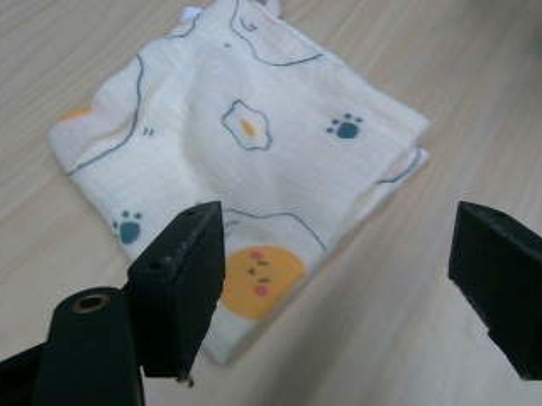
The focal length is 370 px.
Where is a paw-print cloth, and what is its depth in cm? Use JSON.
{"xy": [237, 120], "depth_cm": 18.7}
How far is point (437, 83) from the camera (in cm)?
22.1
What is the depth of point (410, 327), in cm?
15.8
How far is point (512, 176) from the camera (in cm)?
19.1
